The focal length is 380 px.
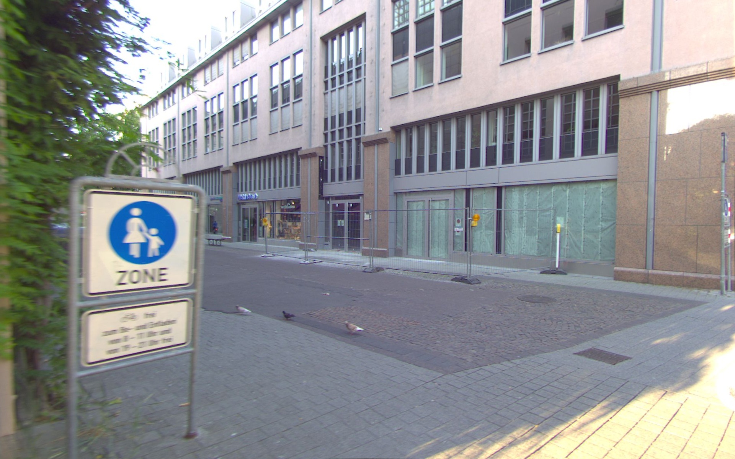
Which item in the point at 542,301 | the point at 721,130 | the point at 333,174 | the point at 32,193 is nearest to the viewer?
the point at 32,193

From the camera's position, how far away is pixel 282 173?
23.7 meters

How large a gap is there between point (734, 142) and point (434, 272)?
7971mm

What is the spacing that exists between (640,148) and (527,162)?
3.24 meters

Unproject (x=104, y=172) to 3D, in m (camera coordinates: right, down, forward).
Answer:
(-2.64, -0.57, 3.74)

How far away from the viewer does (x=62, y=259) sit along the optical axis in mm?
2076

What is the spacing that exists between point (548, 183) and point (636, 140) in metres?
2.72

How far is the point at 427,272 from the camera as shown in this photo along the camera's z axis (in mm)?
11903

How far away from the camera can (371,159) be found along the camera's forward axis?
17.6 meters

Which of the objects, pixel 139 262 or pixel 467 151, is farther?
pixel 467 151

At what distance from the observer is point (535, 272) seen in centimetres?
1161

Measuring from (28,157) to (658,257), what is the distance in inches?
500

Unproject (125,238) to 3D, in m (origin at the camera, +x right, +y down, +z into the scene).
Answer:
(-1.43, 0.04, 2.21)

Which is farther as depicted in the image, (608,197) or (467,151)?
(467,151)

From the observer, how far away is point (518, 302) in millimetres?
7748

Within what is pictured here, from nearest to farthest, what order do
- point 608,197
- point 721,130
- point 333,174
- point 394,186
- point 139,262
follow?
point 139,262 < point 721,130 < point 608,197 < point 394,186 < point 333,174

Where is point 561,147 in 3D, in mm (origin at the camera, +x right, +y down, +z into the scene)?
(6234, -2655, 12318)

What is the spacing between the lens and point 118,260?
2199mm

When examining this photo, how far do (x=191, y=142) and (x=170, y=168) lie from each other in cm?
545

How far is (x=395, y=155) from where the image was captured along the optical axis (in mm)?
17288

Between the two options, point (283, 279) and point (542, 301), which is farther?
point (283, 279)

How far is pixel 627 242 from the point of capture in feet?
34.8

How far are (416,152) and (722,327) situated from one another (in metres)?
12.1
